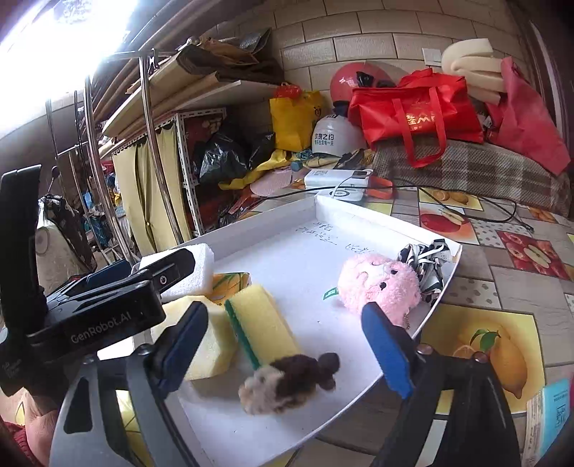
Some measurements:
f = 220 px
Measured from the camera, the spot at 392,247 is 26 centimeters away.
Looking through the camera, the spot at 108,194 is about 53 centimeters away.
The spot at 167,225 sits 110 centimeters from the camera.
